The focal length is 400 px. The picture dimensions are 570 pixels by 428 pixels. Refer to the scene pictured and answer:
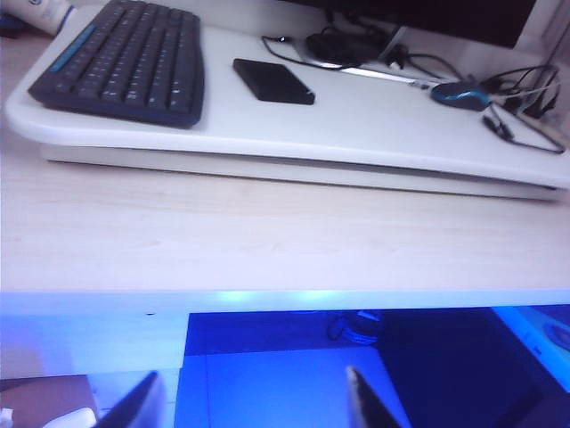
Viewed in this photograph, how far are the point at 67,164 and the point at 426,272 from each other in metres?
0.365

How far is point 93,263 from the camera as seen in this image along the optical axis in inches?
12.09

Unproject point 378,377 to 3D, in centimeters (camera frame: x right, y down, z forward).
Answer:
(24.4, 46.4, 116.1)

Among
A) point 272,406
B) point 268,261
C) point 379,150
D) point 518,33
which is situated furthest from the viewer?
point 272,406

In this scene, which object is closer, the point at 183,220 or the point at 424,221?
the point at 183,220

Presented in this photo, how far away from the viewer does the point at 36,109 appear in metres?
0.350

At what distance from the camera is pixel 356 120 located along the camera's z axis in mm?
519

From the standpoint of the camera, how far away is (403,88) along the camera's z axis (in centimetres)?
69.9

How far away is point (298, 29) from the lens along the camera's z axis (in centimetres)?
78.2

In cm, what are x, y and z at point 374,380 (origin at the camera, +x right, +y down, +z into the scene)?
(23.2, 46.8, 115.0)

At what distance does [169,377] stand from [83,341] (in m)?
0.147

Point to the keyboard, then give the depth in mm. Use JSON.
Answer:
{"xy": [125, 62], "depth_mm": 431}

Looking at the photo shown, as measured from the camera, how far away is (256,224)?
392 millimetres

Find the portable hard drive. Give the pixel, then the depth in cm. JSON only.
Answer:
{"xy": [274, 81], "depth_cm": 53.6}

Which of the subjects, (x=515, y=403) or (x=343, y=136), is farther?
(x=515, y=403)

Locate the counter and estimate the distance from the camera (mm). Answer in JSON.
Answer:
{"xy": [267, 241], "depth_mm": 375}

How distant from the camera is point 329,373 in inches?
44.68

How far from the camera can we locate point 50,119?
0.343 metres

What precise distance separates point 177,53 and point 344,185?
260 mm

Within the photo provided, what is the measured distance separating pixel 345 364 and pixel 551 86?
867mm
